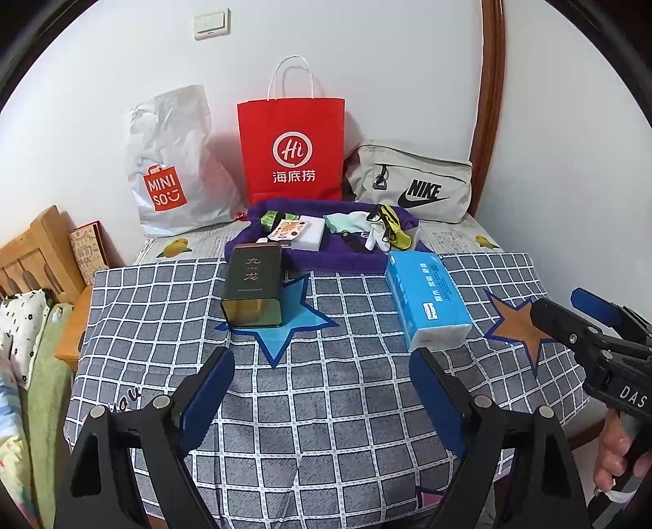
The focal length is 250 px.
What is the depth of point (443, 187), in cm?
54.7
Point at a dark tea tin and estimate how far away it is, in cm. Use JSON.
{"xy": [253, 287], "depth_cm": 31.7}
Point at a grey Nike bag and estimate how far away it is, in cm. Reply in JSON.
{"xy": [412, 183], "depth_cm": 53.9}
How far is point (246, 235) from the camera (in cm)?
44.0
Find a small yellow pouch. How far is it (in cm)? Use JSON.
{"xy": [393, 227], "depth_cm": 43.7}
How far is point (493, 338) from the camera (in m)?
0.322
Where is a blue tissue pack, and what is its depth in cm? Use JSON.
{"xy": [426, 299], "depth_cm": 31.4}
